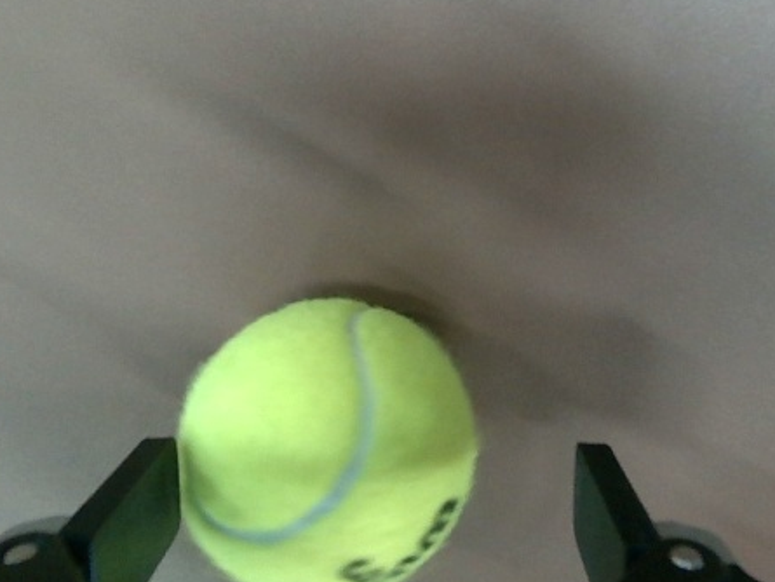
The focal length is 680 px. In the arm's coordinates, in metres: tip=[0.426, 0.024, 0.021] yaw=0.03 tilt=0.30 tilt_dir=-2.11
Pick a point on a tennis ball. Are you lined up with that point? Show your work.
Tennis ball: at (328, 438)
Spot straight below the gripper: (383, 459)
Offset right in the image ≈ -0.005 m
Offset up in the image ≈ 0.024 m
Image right, in the arm's axes = (cos(yaw), sin(yaw)) = (cos(0.03), sin(0.03)) = (1.000, 0.030)
Image up, in the arm's axes = (-sin(yaw), cos(yaw)) = (-0.030, 1.000)
Move = offset right × image right + offset up × image up = -0.005 × (1.000, 0.030) + 0.024 × (-0.030, 1.000) = (-0.006, 0.024) m
Goal = tip + move = (0.426, 0.024) + (-0.006, 0.024) = (0.420, 0.048) m
Length of the move = √((-0.006)² + 0.024²) = 0.025 m
Lined up (within 0.02 m)? 0.025 ≥ 0.02, so no
